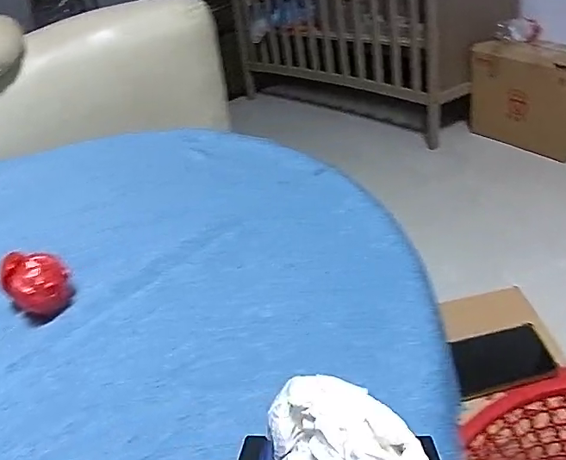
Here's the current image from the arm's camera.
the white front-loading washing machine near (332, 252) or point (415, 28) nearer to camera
There isn't a white front-loading washing machine in this view.
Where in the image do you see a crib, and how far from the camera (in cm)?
(366, 19), 199 cm
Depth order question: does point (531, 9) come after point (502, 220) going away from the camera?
yes
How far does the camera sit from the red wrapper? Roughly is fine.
It's 37 cm away.
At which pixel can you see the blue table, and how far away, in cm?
(125, 328), 37 cm
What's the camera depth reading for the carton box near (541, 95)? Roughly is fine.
Its depth is about 175 cm.
